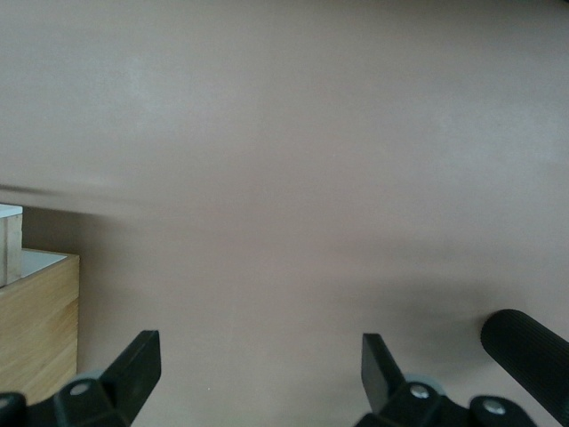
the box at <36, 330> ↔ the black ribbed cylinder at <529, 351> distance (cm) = 70.2
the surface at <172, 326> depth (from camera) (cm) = 59.3
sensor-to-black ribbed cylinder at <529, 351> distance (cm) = 49.4
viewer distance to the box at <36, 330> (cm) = 47.6
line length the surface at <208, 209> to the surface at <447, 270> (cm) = 41.2
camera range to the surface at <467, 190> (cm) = 55.4
